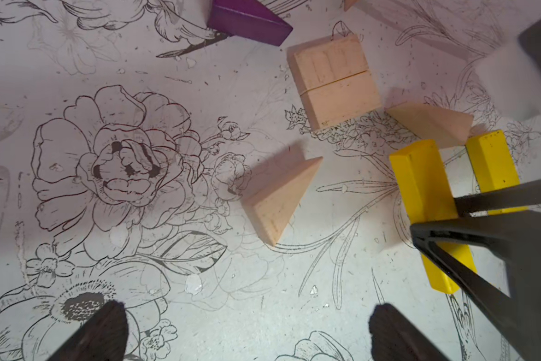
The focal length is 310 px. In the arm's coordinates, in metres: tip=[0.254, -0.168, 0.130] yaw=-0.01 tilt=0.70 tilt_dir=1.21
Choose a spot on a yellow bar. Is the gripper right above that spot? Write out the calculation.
Yellow bar: at (418, 164)
Spot straight below the gripper: (201, 258)
Offset right in the image ≈ 0.130 m
Offset up in the image ≈ 0.056 m
Image right, in the arm's axes = (cos(yaw), sin(yaw)) = (cos(-0.01), sin(-0.01)) = (1.000, -0.010)
Image up, in the arm's axes = (-sin(yaw), cos(yaw)) = (0.010, 1.000)
Move = offset right × image right + offset up × image up = 0.130 × (1.000, -0.010) + 0.056 × (0.010, 1.000) = (0.131, 0.055) m
Target = tip + move = (0.254, -0.168) + (0.131, 0.055) = (0.385, -0.113) m
Length of the move = √(0.131² + 0.055²) = 0.142 m
Lined up (within 0.02 m)? 0.142 ≥ 0.02, so no
